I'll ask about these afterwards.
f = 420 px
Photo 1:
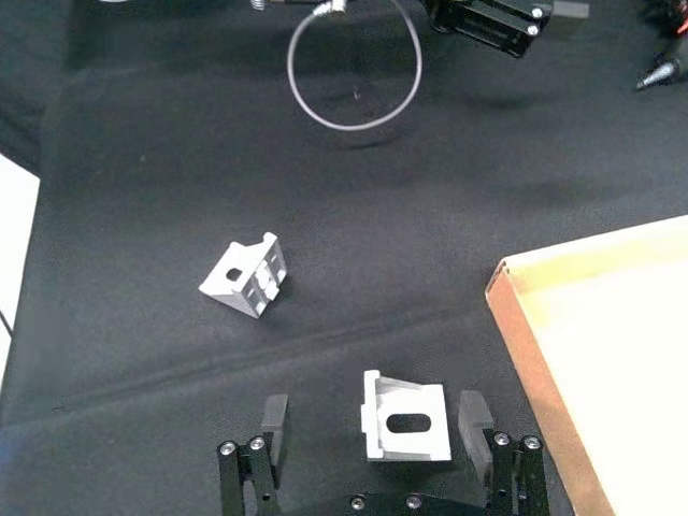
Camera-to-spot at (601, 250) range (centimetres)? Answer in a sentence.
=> It's about 22cm away.
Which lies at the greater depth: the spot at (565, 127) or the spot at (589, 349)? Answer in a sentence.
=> The spot at (565, 127) is farther.
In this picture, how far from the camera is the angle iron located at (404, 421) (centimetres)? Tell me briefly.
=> About 21cm.
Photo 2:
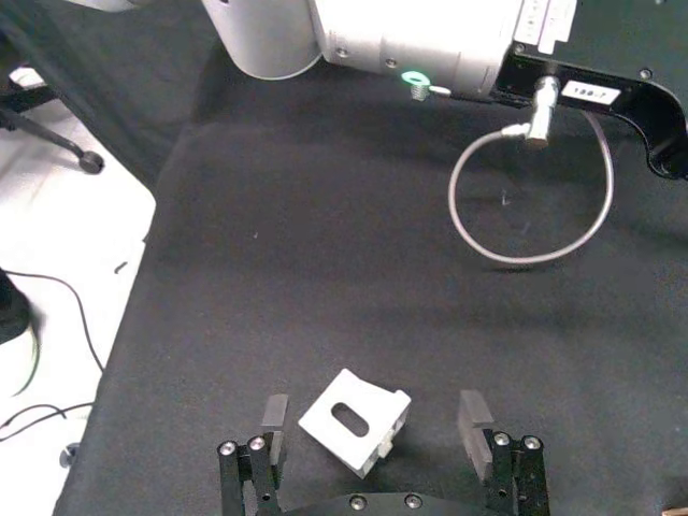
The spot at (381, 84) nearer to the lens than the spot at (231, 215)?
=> no
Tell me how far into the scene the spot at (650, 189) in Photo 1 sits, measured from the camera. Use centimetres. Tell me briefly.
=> Approximately 29cm.
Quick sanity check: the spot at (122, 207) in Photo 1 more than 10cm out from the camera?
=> yes
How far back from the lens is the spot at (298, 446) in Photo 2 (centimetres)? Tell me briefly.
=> 21cm.
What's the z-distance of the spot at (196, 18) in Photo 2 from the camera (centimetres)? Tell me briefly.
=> Approximately 74cm.
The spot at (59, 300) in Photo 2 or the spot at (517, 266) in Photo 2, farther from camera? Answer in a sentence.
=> The spot at (59, 300) in Photo 2 is further away.
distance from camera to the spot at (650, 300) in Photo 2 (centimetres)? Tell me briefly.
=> 24cm from the camera.
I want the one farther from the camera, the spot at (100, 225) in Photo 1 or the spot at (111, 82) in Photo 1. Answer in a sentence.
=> I think the spot at (111, 82) in Photo 1.
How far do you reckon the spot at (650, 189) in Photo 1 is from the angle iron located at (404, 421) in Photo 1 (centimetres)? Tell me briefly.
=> approx 24cm
